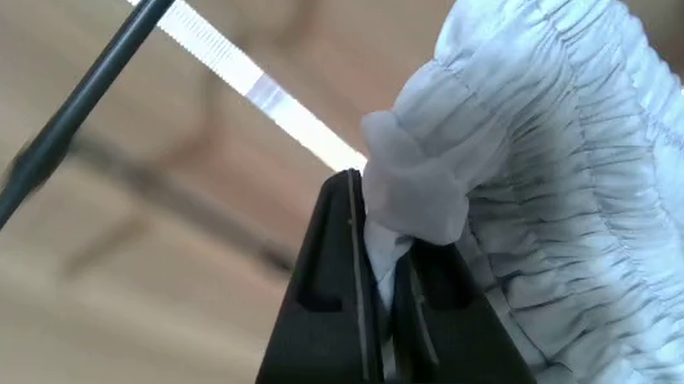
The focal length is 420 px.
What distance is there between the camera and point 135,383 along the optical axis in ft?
2.64

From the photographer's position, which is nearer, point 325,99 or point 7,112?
point 7,112

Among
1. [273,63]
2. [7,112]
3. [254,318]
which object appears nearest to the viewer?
[7,112]

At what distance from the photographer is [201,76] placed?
609 mm

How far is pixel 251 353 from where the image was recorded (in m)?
0.91

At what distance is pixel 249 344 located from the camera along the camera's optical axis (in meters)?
0.89

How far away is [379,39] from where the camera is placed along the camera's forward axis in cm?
69.3

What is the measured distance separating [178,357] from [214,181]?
1.306ft

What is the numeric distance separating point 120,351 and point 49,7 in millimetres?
587

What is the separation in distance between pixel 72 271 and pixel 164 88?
315 mm

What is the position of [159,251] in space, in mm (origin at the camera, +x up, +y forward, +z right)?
(-103, 720, -315)

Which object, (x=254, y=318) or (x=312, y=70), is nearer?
(x=312, y=70)

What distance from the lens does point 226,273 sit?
806mm

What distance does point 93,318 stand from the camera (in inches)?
28.73

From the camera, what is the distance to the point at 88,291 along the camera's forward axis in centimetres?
67.7

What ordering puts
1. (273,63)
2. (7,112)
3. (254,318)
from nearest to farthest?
1. (7,112)
2. (273,63)
3. (254,318)

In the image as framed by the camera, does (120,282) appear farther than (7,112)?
Yes

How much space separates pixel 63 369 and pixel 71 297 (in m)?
0.15

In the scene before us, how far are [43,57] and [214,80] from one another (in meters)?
0.21

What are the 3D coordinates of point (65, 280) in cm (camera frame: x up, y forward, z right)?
(-13.9, 65.2, -43.5)

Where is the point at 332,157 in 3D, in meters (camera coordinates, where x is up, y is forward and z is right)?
(0.061, 0.752, -0.016)

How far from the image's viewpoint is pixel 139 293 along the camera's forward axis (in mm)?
714

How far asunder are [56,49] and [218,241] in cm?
38.6
